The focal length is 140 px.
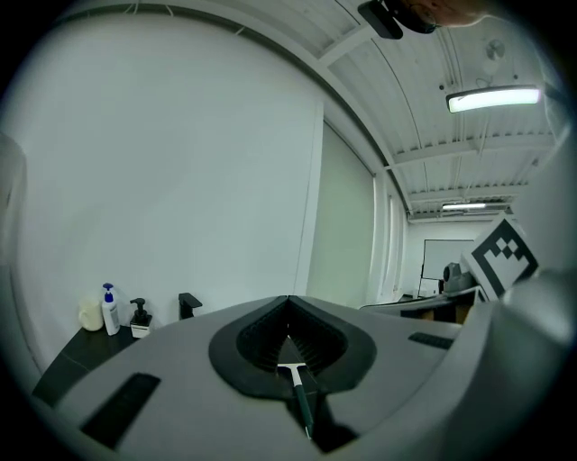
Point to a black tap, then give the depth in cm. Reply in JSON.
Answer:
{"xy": [189, 304], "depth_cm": 33.8}

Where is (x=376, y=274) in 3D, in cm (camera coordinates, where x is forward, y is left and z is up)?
(161.0, -121.0, -60.1)

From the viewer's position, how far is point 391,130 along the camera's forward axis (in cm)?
128.0

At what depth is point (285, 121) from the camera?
0.670 meters

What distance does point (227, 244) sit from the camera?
494mm

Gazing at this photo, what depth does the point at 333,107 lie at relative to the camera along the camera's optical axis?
1.056m

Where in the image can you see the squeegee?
[300, 396]

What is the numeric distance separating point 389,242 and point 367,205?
1068mm

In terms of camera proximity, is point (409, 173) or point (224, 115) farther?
point (409, 173)

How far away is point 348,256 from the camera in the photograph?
128.5cm

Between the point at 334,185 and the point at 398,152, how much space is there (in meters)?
1.575

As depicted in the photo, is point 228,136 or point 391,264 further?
point 391,264

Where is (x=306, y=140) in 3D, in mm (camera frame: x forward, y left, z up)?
(765, -123, 567)

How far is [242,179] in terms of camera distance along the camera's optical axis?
532 millimetres

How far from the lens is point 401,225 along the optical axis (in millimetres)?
2566

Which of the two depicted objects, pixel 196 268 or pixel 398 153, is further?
pixel 398 153

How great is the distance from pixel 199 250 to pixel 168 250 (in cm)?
11.0

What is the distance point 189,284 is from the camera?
1.331 ft

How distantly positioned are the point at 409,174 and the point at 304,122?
2.559 meters
